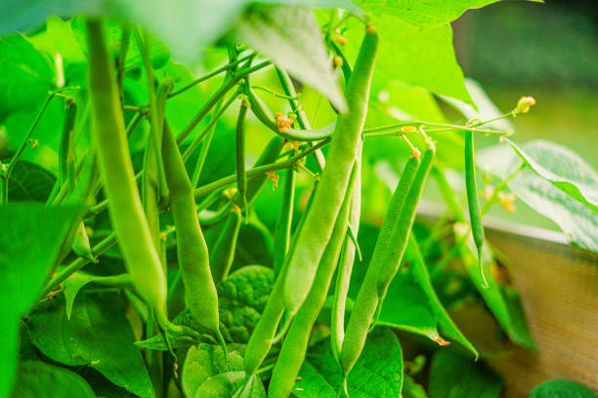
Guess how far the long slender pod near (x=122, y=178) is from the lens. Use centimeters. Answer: 23.7 centimeters
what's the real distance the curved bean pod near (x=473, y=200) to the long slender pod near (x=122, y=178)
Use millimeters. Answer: 163 millimeters
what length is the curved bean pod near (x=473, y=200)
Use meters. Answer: 0.073 meters
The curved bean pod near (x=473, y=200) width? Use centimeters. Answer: 0.5 centimeters
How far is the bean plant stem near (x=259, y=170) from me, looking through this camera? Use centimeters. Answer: 30.7 centimeters
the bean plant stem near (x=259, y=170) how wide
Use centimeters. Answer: 0.3 centimeters
